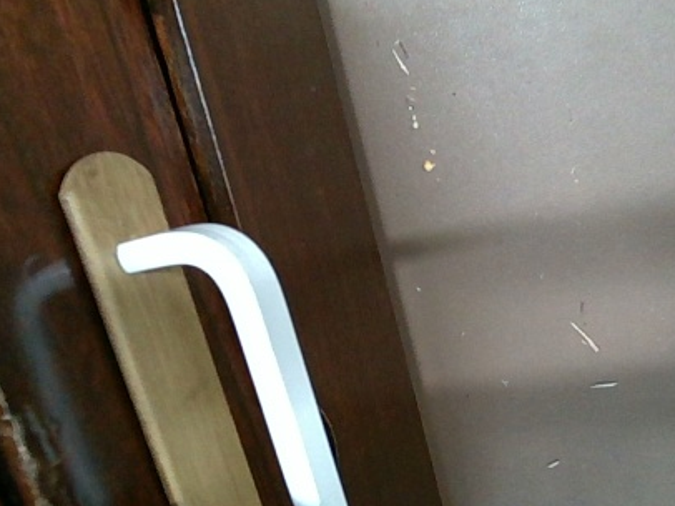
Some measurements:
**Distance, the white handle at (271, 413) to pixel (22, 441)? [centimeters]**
approximately 4.8 cm

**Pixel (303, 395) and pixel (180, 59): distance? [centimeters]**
approximately 9.9 cm

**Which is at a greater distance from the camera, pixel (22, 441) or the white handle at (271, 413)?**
the white handle at (271, 413)

